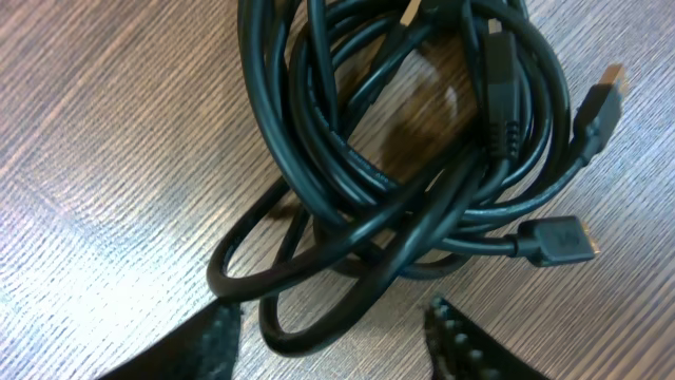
The span of the plug near (554, 242) from edge to edge is 1.4 centimetres.
The plug near (554, 242) is at a depth of 9.9 centimetres.
